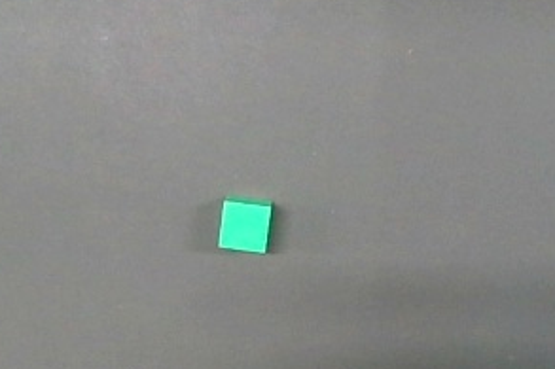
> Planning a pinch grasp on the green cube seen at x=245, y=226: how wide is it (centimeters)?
Close to 3.8 cm.
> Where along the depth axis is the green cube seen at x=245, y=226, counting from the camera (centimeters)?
I'd estimate 56.1 cm.
